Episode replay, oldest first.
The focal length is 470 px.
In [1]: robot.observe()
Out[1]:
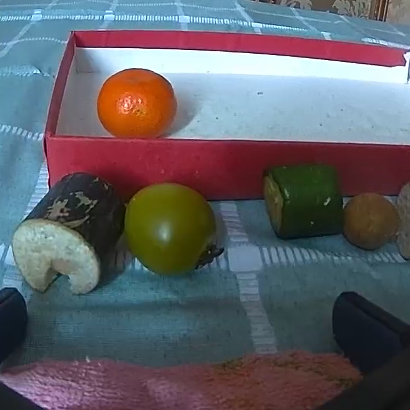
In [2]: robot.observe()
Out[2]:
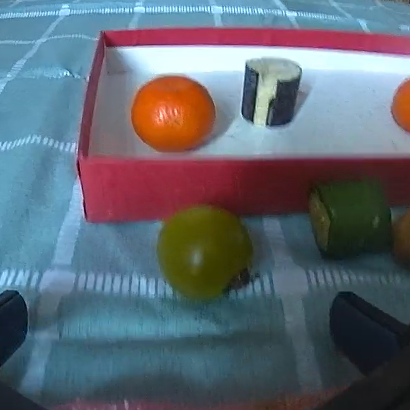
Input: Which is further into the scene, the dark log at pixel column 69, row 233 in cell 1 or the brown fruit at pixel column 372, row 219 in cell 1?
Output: That's the brown fruit.
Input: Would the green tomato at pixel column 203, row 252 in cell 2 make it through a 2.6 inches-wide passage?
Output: yes
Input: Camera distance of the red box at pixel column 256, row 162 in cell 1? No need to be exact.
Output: Estimated at 8 inches.
